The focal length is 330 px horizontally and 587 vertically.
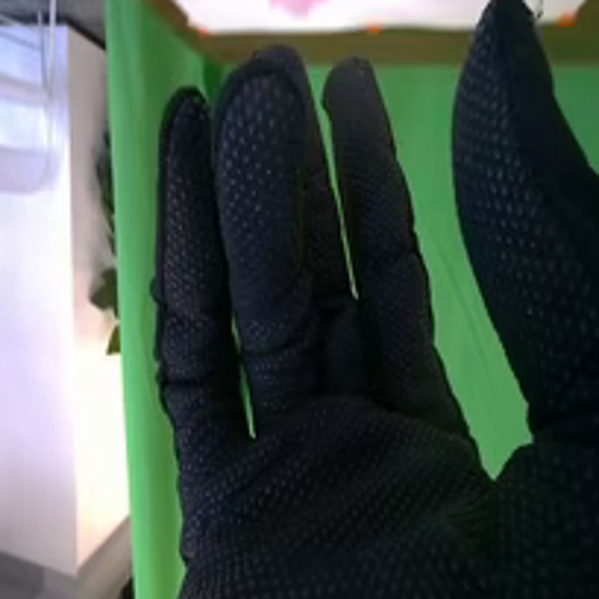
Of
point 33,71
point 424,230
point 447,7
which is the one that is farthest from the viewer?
point 33,71

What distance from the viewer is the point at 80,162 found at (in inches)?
104.23

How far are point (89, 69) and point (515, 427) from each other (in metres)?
3.11

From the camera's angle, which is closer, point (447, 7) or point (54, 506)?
point (447, 7)

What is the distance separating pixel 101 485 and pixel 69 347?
0.78 meters

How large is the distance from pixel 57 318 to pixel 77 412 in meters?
0.45

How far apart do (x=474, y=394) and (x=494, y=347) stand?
0.07m

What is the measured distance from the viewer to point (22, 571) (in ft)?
9.13

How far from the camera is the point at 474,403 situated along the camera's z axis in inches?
25.89

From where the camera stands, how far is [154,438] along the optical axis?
83.4cm

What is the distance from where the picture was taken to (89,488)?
9.382ft

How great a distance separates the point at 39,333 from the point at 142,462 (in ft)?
8.16

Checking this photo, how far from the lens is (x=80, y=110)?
2601 mm

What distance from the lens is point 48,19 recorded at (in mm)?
2361

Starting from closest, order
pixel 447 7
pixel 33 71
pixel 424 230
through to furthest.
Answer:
1. pixel 447 7
2. pixel 424 230
3. pixel 33 71

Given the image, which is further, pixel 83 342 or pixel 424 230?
pixel 83 342

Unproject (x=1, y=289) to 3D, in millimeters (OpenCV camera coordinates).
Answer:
(-2349, -45, 2687)

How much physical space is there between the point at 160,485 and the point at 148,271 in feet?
1.02

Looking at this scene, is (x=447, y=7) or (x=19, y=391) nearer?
(x=447, y=7)

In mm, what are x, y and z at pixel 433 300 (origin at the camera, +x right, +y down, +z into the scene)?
(271, 2, 661)

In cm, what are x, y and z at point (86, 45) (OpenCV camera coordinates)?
(-163.3, -109.8, 260.0)

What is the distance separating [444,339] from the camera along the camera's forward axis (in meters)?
0.66

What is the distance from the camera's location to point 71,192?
2.59m
